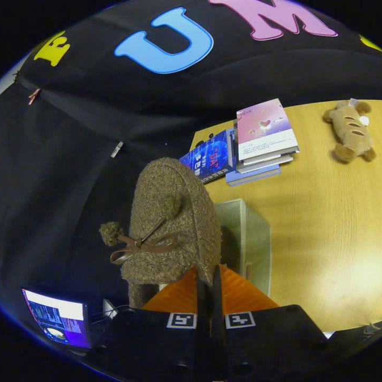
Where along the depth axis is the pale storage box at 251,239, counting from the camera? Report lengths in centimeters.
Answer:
~28.4 cm
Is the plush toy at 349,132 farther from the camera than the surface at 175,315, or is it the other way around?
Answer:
The plush toy at 349,132
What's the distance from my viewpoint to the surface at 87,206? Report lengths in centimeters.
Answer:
~83.3 cm
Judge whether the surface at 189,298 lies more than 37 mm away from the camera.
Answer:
Yep
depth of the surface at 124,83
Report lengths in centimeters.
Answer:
~61.2 cm
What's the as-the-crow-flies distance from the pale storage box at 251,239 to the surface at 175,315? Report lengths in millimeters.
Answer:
~250 mm
